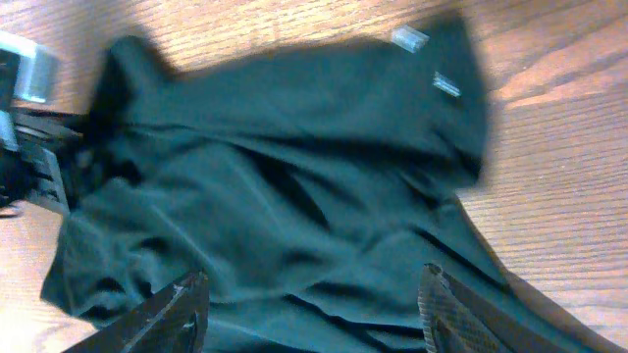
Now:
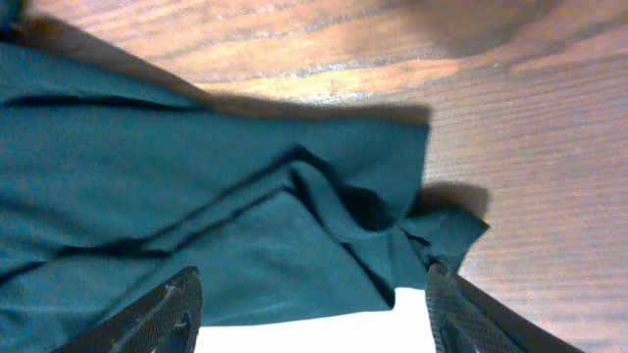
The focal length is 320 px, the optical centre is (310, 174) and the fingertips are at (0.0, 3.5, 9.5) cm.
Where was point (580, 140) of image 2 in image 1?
[564, 160]
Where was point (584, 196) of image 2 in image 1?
[570, 204]
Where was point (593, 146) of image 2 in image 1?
[574, 164]
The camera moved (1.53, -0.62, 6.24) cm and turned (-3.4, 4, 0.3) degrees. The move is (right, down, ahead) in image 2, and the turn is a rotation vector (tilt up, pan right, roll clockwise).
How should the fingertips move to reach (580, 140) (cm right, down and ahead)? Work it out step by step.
Match in image 1: (564, 160)
Lens distortion: small
Without the rotation = (564, 160) rotated by (3.4, -4, -0.3) degrees = (530, 141)
Parallax in x = 530 - 580 = -50 px
Pixels from centre = 530 - 310 = 220 px
Depth = (focal length * move right - pixels from centre * move ahead) / parallax = (320 * 1.53 - 220 * 6.24) / (-50) = (489.6 - 1372.8) / (-50) = -883.2 / (-50) = 17.7 cm
Right of the camera ≈ 15.2 cm
Down from the camera ≈ -1.9 cm
From the fingertips = (right, down, depth) - fingertips = (15.2, -1.9, 17.7) - (0.0, 3.5, 9.5) = (15.2, -5.4, 8.2) cm
Between the fingers? no
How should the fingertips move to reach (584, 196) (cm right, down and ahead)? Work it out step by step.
Match in image 1: (570, 204)
Lens distortion: small
Without the rotation = (570, 204) rotated by (3.4, -4, -0.3) degrees = (534, 183)
Parallax in x = 534 - 584 = -50 px
Pixels from centre = 534 - 310 = 224 px
Depth = (focal length * move right - pixels from centre * move ahead) / parallax = (320 * 1.53 - 224 * 6.24) / (-50) = (489.6 - 1397.76) / (-50) = -908.16 / (-50) = 18.2 cm
Right of the camera ≈ 15.8 cm
Down from the camera ≈ 1.3 cm
From the fingertips = (right, down, depth) - fingertips = (15.8, 1.3, 18.2) - (0.0, 3.5, 9.5) = (15.8, -2.2, 8.7) cm
Between the fingers? no
